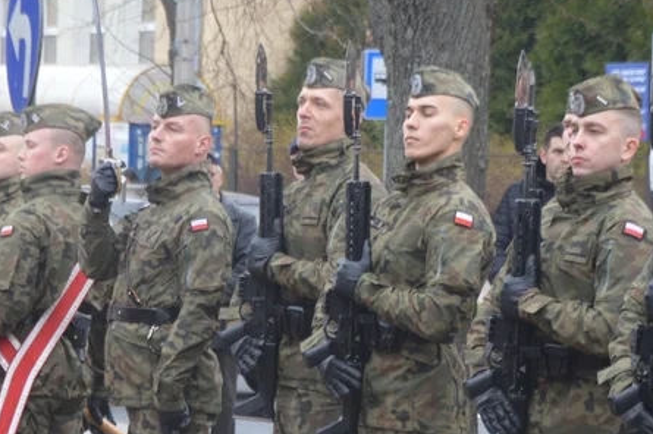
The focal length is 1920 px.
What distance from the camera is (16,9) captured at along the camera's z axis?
30.7 ft

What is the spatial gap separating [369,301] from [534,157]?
1.26m

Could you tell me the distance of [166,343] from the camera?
7.65 meters

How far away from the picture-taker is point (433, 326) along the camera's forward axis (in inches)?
266

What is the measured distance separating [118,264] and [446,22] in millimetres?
3846

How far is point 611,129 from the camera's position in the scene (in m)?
7.06

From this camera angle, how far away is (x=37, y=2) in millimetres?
9243

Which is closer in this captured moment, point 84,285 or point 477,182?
point 84,285

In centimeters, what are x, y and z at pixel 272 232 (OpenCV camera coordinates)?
(-22, 6, 791)

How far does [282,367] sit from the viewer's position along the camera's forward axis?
7811mm

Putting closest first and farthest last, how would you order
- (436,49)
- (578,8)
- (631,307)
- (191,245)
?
(631,307) < (191,245) < (436,49) < (578,8)

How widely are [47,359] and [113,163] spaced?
3.30 feet

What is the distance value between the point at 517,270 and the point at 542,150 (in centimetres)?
536

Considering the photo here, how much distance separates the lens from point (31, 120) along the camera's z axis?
28.6 ft

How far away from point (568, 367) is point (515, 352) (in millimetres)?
228

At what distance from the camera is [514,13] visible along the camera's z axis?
31609 mm

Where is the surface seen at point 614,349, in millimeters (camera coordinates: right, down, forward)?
(960, 444, 6445)

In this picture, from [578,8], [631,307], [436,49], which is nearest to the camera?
[631,307]

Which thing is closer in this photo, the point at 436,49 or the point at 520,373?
the point at 520,373

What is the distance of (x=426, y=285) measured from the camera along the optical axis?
693cm

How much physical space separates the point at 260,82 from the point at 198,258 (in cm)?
99

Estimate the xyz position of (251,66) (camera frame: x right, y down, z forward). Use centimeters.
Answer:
(-128, -257, 3289)
